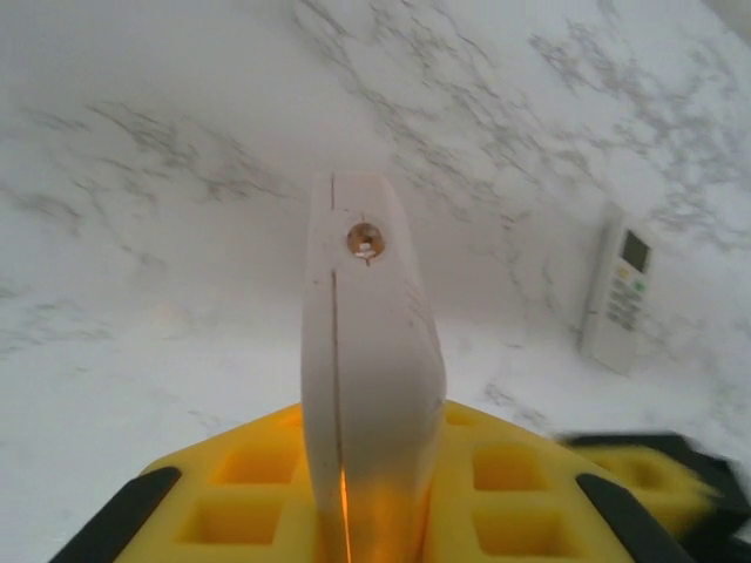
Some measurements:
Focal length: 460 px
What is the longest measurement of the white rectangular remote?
Probably 12.8 cm.
